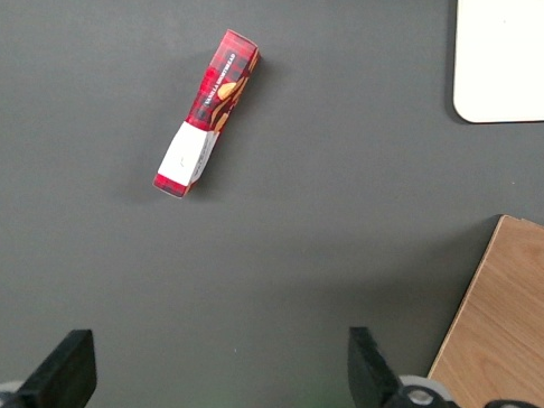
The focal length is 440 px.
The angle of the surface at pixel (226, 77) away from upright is 84 deg.
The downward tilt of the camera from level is 78 deg.
